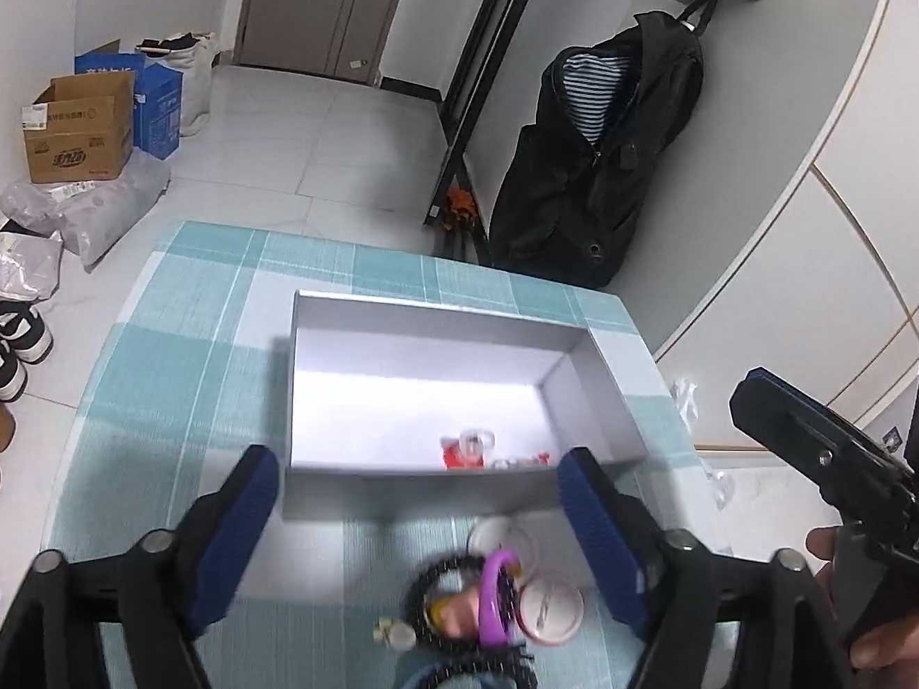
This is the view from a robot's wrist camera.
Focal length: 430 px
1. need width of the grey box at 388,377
4.4 in
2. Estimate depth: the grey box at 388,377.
Estimated at 10.4 in.
